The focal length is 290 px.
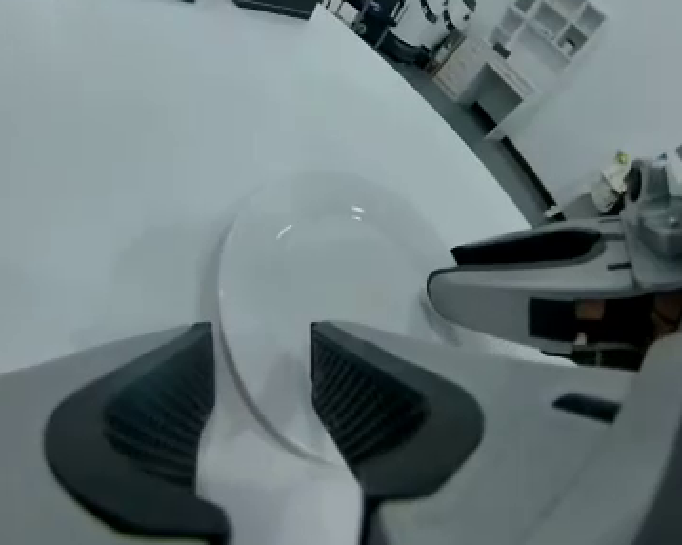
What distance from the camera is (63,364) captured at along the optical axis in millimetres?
60

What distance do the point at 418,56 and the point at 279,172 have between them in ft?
11.674

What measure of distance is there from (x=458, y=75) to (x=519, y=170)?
4.121ft

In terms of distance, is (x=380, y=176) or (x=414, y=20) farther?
(x=414, y=20)

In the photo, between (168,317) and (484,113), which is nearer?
(168,317)

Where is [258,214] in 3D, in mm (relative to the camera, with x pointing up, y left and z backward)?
(29, 42, -142)

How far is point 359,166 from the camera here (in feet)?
0.707

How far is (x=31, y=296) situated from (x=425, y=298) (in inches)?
8.17

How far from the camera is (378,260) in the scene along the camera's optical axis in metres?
0.183

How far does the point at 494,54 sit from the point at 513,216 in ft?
11.158

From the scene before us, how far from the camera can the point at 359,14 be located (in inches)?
81.64

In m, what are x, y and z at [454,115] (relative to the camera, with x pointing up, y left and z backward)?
(1.514, -1.244, -2.689)

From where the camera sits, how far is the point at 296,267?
0.150 meters

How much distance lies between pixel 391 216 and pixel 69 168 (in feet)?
0.636

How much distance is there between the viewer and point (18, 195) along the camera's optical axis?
7.5 centimetres

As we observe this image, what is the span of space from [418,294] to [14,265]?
21.3 centimetres

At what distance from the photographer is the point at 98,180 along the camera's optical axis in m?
0.102

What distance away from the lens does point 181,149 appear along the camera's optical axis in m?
0.134

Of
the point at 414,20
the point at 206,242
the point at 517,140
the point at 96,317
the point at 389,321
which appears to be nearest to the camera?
the point at 96,317

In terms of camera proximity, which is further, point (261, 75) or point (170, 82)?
point (261, 75)

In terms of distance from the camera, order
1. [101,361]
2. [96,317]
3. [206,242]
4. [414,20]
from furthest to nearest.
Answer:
[414,20] → [206,242] → [96,317] → [101,361]

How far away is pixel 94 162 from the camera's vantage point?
0.102 m

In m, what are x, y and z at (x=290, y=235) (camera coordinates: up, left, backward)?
(0.019, 0.027, -0.154)
